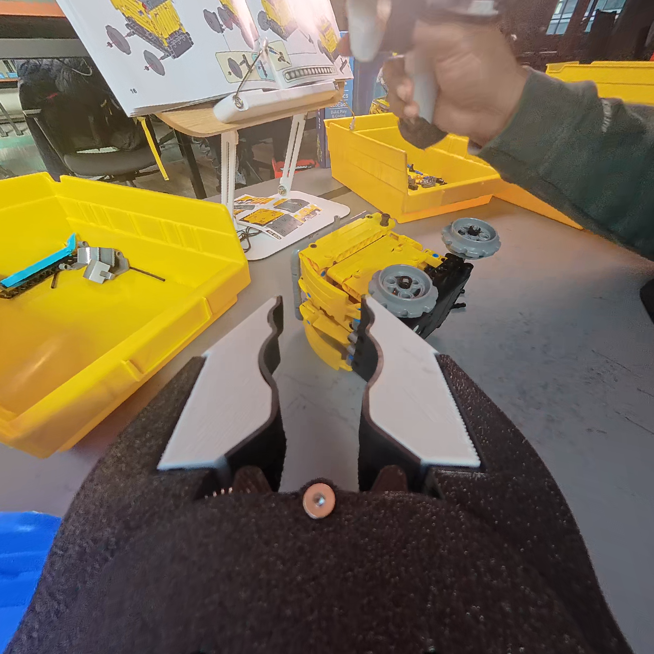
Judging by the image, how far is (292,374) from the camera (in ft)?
0.784

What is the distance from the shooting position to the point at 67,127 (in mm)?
1682

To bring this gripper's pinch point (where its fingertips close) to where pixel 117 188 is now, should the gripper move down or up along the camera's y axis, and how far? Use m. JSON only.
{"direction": "up", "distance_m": 0.133}

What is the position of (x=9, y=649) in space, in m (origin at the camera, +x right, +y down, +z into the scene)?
(-0.046, 0.047, 0.040)

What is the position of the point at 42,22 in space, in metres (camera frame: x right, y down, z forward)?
(-1.012, -1.081, 0.975)

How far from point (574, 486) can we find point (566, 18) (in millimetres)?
5438

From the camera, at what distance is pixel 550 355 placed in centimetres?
24.6

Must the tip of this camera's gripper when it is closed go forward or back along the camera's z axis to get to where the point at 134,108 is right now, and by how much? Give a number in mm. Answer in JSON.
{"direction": "forward", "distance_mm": 61}

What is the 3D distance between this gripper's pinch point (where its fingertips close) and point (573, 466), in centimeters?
19.6

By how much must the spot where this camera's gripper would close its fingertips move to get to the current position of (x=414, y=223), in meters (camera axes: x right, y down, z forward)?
(0.139, -0.151, 0.286)

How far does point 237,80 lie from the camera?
26.6 cm

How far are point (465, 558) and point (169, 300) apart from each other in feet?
1.108

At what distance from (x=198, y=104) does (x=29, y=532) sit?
32.0 centimetres

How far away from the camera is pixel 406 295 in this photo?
157 mm

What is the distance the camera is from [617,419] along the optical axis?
20.3cm

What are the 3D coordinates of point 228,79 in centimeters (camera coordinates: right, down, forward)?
(-9.3, -23.5, 26.1)

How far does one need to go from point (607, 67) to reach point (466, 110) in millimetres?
576

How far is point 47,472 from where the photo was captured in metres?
0.186

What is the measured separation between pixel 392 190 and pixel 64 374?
447 mm

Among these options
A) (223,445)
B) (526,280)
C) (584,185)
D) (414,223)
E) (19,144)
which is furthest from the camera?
(19,144)

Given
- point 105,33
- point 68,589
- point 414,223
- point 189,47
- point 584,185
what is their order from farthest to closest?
point 414,223
point 584,185
point 189,47
point 105,33
point 68,589

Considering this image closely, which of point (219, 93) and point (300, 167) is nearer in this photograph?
point (219, 93)

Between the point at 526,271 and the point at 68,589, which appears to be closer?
the point at 68,589

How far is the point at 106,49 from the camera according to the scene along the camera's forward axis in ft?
0.653

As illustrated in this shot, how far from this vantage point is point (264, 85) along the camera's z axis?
288 mm

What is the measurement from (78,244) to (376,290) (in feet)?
1.389
